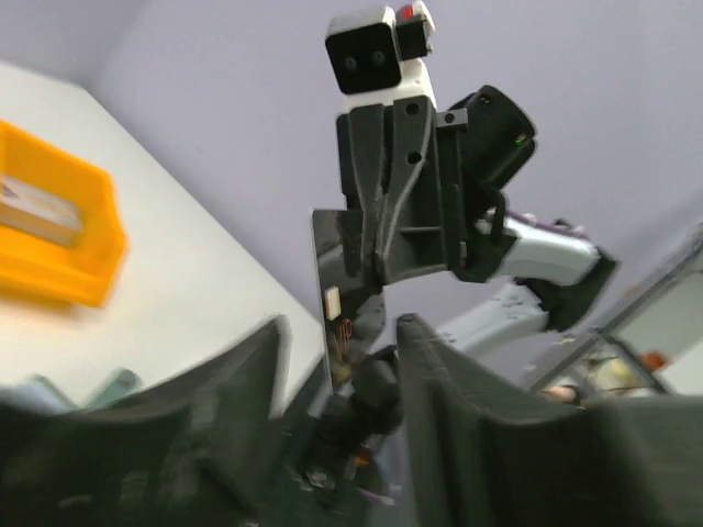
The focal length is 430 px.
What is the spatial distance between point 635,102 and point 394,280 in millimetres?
740

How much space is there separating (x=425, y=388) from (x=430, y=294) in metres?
0.742

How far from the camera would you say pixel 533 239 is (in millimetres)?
435

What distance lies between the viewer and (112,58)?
849 mm

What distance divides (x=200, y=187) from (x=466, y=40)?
1.863 ft

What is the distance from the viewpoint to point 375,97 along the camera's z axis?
0.895 ft

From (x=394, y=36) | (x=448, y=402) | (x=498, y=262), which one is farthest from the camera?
(x=498, y=262)

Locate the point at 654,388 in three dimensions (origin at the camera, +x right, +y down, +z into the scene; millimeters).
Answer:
(414, 165, 587)

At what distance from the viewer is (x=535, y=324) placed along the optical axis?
546 millimetres

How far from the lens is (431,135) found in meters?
0.247

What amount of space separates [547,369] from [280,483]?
21.31 inches

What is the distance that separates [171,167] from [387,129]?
741 mm

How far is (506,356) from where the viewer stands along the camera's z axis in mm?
818

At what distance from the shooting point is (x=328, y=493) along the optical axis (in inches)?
19.50

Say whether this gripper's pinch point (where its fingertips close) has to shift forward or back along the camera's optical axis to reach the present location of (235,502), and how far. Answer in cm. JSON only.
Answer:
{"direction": "back", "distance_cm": 4.3}

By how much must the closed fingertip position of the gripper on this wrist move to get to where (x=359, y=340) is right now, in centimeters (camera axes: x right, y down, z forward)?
(0.8, 0.7, 0.7)

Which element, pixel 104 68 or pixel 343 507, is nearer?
pixel 343 507

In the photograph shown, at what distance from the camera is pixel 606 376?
0.779m

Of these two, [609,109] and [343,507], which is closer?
[343,507]

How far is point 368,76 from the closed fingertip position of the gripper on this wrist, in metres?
0.184

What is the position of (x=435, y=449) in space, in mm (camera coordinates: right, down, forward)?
(17, 38, 89)

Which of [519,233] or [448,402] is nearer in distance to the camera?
[448,402]

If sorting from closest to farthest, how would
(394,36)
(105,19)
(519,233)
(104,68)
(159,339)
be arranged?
(394,36)
(519,233)
(159,339)
(105,19)
(104,68)

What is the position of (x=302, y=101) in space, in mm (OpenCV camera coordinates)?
(-97, -314, 804)

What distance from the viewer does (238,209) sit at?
859mm

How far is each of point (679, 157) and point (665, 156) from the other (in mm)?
22

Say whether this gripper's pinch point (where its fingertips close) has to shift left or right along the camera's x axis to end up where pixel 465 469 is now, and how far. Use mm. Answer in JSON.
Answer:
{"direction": "right", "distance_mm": 23}
